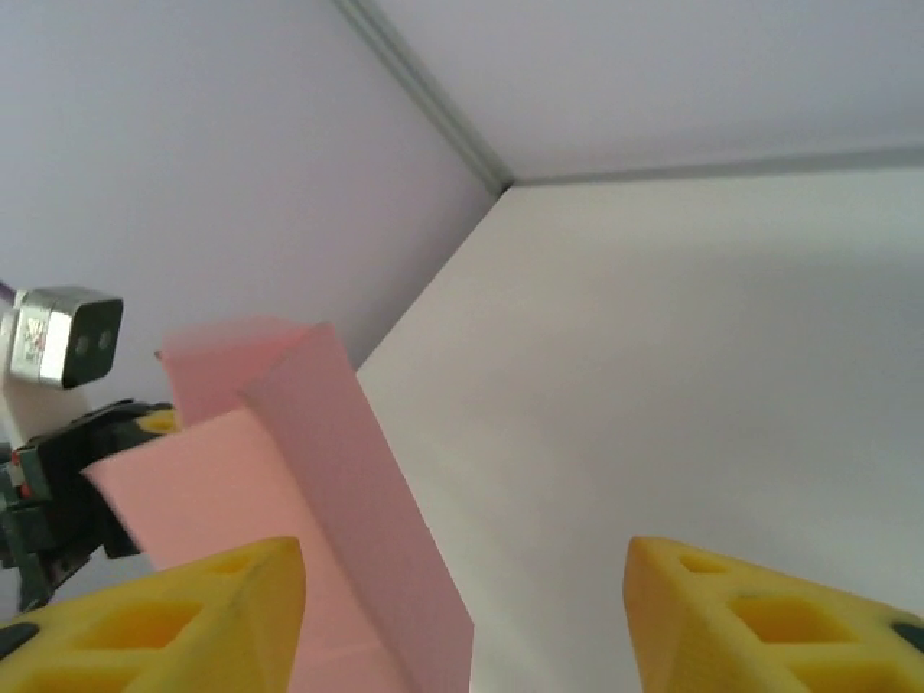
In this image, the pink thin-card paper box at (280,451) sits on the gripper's left.
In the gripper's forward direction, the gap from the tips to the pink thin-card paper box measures 42 mm.
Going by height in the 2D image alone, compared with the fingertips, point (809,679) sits lower.
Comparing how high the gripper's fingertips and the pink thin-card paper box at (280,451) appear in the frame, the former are lower.
